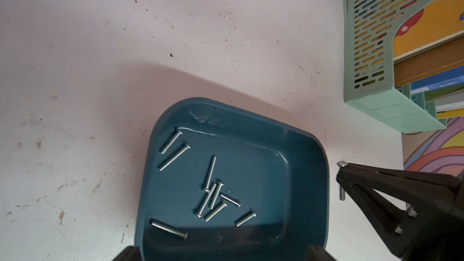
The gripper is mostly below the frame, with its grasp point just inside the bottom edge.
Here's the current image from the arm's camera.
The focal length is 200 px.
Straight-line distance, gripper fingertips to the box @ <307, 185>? 242mm
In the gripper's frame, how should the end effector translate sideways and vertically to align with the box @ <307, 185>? right by 128mm, then down by 99mm
